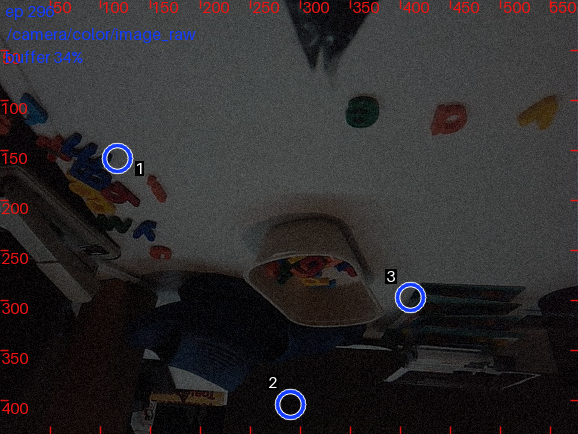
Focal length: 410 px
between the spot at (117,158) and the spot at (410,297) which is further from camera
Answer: the spot at (410,297)
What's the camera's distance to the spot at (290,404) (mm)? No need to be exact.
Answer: ~619 mm
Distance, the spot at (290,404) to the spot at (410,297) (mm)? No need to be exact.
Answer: ~246 mm
